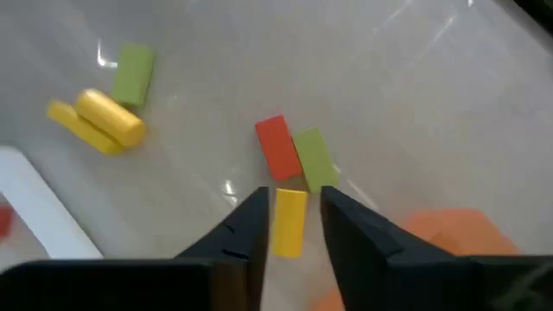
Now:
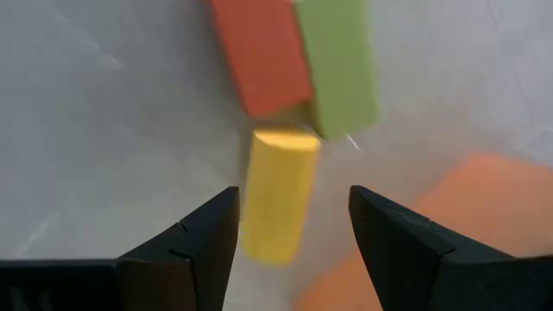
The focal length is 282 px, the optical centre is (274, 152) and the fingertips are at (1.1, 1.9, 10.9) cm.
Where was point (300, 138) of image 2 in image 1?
[298, 192]
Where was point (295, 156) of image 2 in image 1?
[294, 195]
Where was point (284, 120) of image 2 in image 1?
[293, 186]
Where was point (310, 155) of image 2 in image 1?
[302, 195]
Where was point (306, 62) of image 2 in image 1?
[299, 158]
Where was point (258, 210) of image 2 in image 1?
[279, 229]
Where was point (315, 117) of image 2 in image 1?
[306, 183]
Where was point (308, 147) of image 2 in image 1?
[301, 192]
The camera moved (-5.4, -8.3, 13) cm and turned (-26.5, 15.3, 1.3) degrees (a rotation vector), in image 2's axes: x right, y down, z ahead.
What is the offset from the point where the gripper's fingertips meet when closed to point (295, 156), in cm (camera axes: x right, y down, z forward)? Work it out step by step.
In image 1: (294, 195)
Lens distortion: small
Corrected for the turn = (294, 195) rotated by (26.5, -15.3, -1.3) degrees = (215, 60)
Disparity in y = 60 - 156 = -96 px
Pixels from centre = 60 - 152 = -92 px
Depth = (focal length * move down - pixels from centre * move ahead) / disparity = (282 * (-8.3) - (-92) * 13) / (-96) = (-2340.6 - (-1196)) / (-96) = -1144.6 / (-96) = 11.9 cm
Right of the camera = (x - centre x) * depth / focal length = (295 - 274) * 11.9 / 282 = 0.9 cm
Down from the camera = (y - centre y) * depth / focal length = (156 - 152) * 11.9 / 282 = 0.2 cm
From the fingertips = (right, down, depth) - fingertips = (0.9, 0.2, 11.9) - (1.1, 1.9, 10.9) = (-0.2, -1.7, 1.0) cm
Between the fingers? no
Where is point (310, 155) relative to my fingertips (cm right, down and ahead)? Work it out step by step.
In image 1: (302, 195)
Lens distortion: small
Corrected for the turn = (302, 195) rotated by (26.5, -15.3, -1.3) degrees = (224, 60)
Disparity in y = 60 - 155 = -95 px
Pixels from centre = 60 - 152 = -92 px
Depth = (focal length * move down - pixels from centre * move ahead) / disparity = (282 * (-8.3) - (-92) * 13) / (-95) = (-2340.6 - (-1196)) / (-95) = -1144.6 / (-95) = 12.0 cm
Right of the camera = (x - centre x) * depth / focal length = (310 - 274) * 12.0 / 282 = 1.5 cm
Down from the camera = (y - centre y) * depth / focal length = (155 - 152) * 12.0 / 282 = 0.1 cm
From the fingertips = (right, down, depth) - fingertips = (1.5, 0.1, 12.0) - (1.1, 1.9, 10.9) = (0.4, -1.8, 1.1) cm
Between the fingers? no
